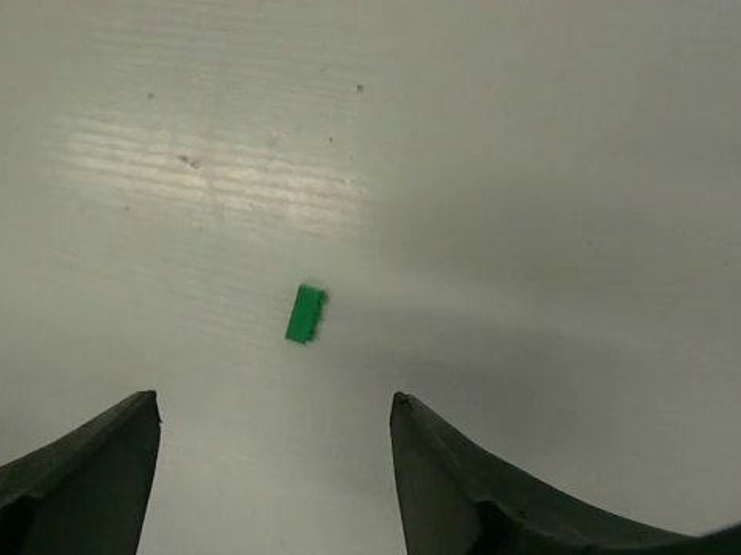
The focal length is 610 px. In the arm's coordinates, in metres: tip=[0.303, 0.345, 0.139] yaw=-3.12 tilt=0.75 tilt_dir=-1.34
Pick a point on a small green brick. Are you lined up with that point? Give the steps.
Small green brick: pixel (311, 296)
Where the gripper would land, going straight down: (337, 337)
Error right in the image ~ -0.011 m
Error up in the image ~ 0.017 m
Image right, in the arm's axes = (cos(yaw), sin(yaw)) = (cos(-3.12), sin(-3.12)) = (-1.000, -0.022)
Image up, in the arm's axes = (-sin(yaw), cos(yaw)) = (0.022, -1.000)
Move = error right * image right + error up * image up = -0.011 * (-1.000, -0.022) + 0.017 * (0.022, -1.000) = (0.011, -0.017) m
New position = tip + move = (0.303, 0.345) + (0.011, -0.017) = (0.314, 0.328) m
Distance to move = sqrt(0.011**2 + (-0.017)**2) = 0.02025 m
Lined up (within 0.02 m)? 0.02025 >= 0.02, so no
